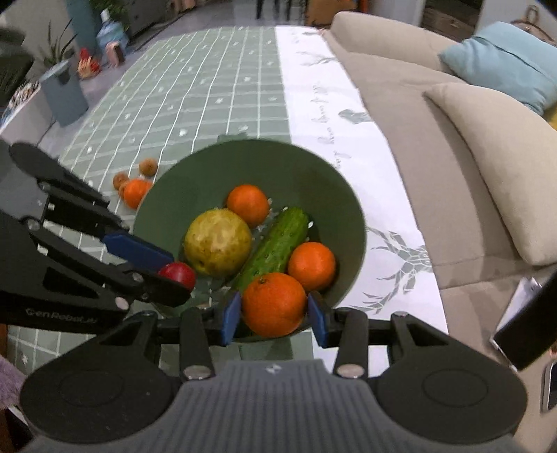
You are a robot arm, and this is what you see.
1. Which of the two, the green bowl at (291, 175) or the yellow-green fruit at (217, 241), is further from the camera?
green bowl
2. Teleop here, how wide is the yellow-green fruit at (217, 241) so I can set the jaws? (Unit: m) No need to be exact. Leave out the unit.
0.06
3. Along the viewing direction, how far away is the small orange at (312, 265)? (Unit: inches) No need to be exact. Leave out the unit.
8
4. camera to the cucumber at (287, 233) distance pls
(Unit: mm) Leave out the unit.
244
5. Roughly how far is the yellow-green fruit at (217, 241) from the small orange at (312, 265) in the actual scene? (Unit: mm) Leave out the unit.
82
